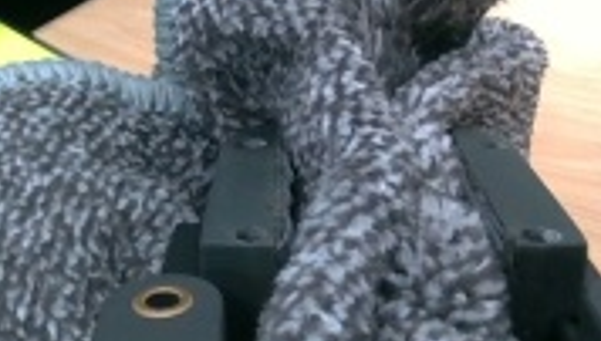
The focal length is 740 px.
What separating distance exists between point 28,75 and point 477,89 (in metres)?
0.065

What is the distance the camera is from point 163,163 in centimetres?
10.5

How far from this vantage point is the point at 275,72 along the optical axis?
97 mm

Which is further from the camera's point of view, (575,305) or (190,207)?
(190,207)

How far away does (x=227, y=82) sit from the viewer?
0.329 feet

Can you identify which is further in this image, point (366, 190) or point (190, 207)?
point (190, 207)

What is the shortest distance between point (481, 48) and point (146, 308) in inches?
2.66

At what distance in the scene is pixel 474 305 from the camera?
75 millimetres

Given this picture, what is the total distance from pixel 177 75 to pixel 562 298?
0.194 ft

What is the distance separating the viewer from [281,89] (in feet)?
0.317

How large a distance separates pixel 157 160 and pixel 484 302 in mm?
52

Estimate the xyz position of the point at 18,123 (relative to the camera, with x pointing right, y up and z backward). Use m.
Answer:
(-0.039, 0.007, -0.101)

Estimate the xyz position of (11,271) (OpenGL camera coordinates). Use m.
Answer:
(-0.036, -0.013, -0.093)

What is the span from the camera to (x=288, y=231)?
3.22 inches

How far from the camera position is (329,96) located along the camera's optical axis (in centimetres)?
9.0

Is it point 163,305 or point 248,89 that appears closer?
point 163,305

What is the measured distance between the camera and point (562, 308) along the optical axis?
0.249 feet

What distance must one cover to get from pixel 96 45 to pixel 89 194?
1.418ft

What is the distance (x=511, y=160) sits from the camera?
9.1cm

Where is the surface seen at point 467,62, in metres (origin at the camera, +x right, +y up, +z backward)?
(0.025, 0.016, -0.108)

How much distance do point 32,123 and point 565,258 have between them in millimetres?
71
